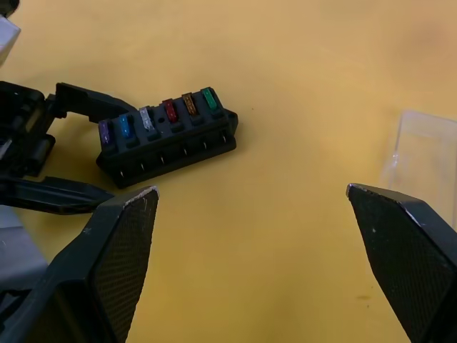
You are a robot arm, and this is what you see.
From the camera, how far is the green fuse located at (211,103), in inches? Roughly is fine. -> 8
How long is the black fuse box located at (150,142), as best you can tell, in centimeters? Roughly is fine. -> 11
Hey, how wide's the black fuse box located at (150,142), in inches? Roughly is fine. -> 2
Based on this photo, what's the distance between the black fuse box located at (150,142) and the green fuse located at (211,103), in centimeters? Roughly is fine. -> 5
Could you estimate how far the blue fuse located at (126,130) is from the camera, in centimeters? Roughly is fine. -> 20
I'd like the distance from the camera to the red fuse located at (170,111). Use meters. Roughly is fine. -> 0.20
